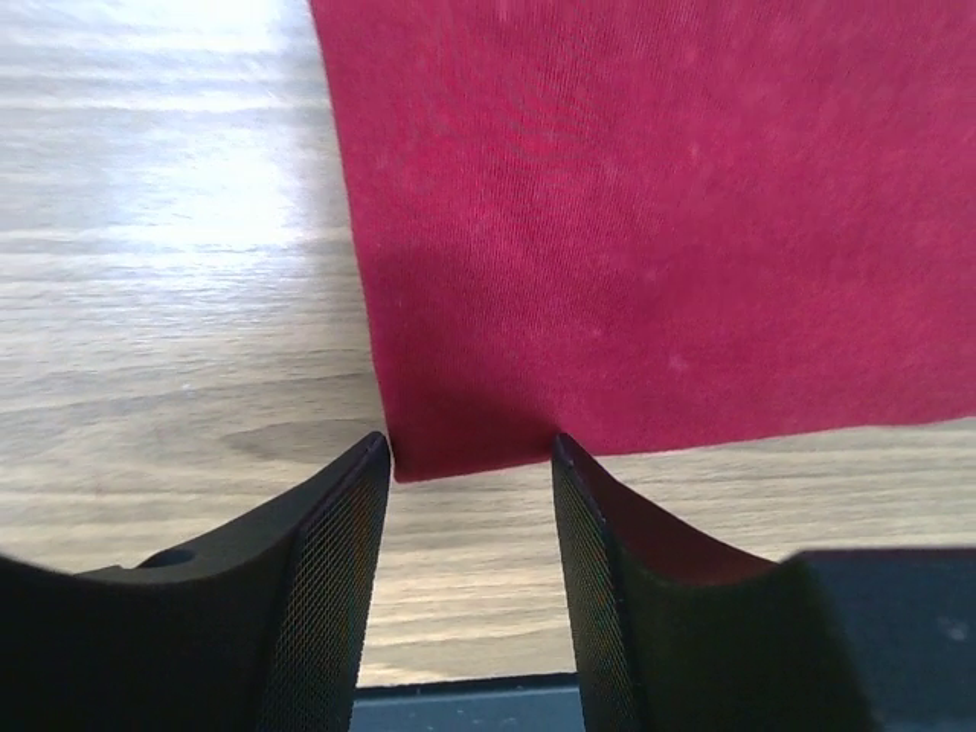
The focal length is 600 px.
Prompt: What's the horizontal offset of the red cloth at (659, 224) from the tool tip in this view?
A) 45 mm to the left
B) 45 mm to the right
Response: B)

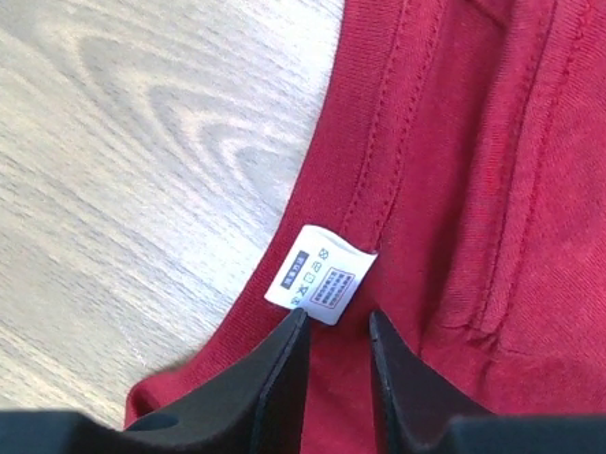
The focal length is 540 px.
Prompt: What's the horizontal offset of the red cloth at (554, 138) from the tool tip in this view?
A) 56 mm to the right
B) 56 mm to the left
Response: A)

